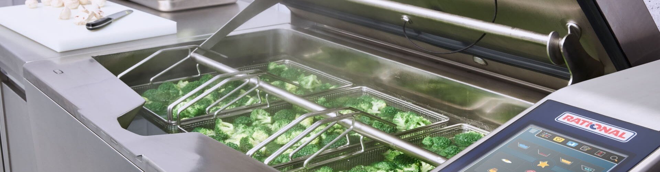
Which one is farther, camera-wise: the rational logo or the green broccoli at (409,121)? Reply in plain English.
The green broccoli is further away.

Give the depth of the stainless steel basin relative to the camera. Reply in plain English.
Looks like 1696 mm.

From the camera, how far is point (420,93)? Reply in plain English.
1534 mm.

For the log: distance between point (420,93) and the rational logo at (596,127)? Reply in plain English.
approx 590 mm

Please tell me the depth of point (586,140) as seen from the camera. Reply in plain English.
957 mm.

Next, the distance between point (511,146) and the green broccoli at (409,121). Reply in plain English.
About 463 mm, straight-line.

is point (511,146) closer than 400 mm to the camera
Yes or no?
no

How far away does point (632,124) sit from the point where this was shot? Reply in plain English.
Roughly 954 mm from the viewpoint.

